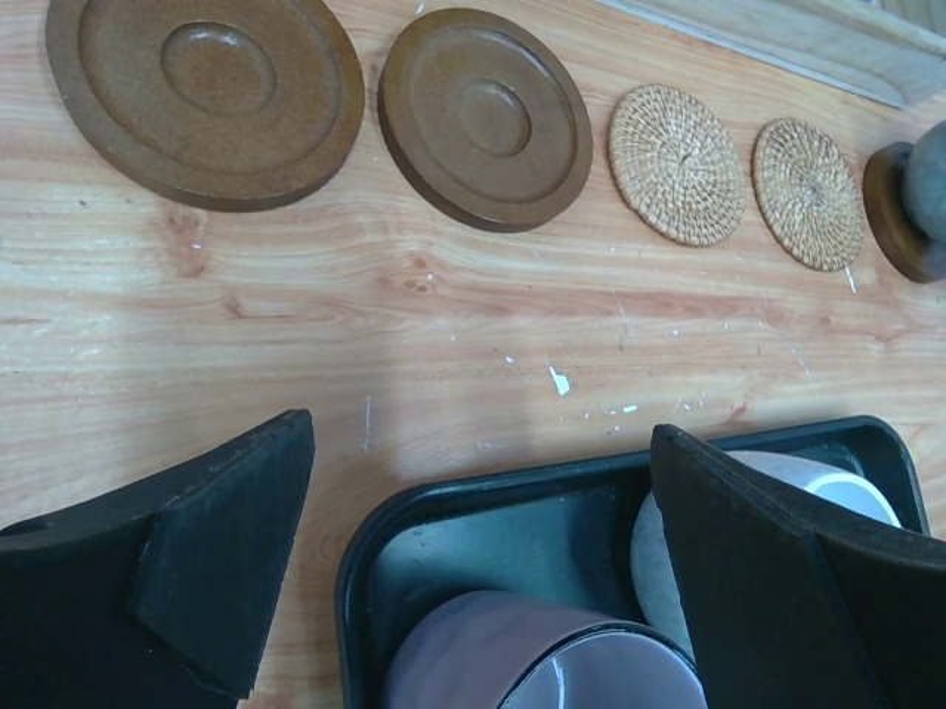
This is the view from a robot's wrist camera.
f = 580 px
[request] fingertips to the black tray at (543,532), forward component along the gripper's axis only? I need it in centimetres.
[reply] 2.2
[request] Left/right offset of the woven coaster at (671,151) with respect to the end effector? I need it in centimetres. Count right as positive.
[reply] 10.3
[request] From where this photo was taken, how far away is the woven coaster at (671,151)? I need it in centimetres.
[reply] 32.4
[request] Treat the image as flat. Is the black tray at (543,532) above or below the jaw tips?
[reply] below
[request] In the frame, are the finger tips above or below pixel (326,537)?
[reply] above
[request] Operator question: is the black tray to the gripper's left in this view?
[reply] no
